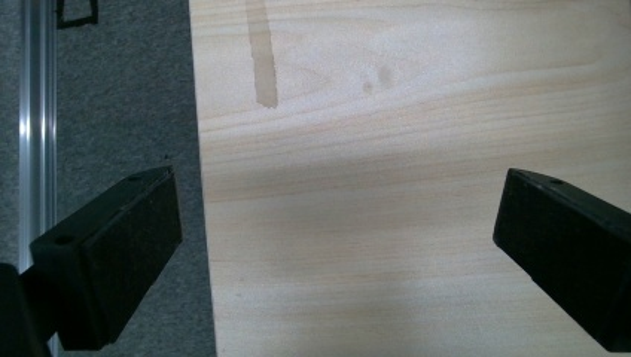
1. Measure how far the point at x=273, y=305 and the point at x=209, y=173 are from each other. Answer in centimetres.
6.3 centimetres
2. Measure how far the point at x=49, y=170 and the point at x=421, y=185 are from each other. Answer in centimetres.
99.0 centimetres
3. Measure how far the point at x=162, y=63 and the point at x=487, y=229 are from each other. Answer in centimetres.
88.9 centimetres
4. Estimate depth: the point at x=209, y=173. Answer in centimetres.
14.2 centimetres
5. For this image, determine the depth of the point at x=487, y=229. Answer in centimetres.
13.4 centimetres
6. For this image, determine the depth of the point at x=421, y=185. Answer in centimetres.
13.6 centimetres
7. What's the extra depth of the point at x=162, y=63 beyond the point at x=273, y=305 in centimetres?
68.7 centimetres
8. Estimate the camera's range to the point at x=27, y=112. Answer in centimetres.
81.9 centimetres
